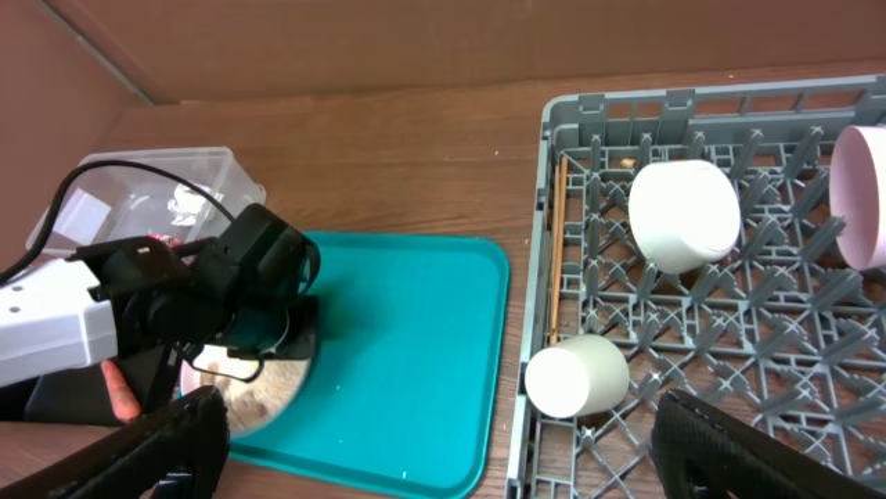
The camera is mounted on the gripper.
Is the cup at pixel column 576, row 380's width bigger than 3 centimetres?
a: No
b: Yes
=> b
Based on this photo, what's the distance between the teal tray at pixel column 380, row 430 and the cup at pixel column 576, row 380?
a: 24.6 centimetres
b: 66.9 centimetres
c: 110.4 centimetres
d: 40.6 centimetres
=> a
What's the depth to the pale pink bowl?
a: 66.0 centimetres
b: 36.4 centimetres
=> b
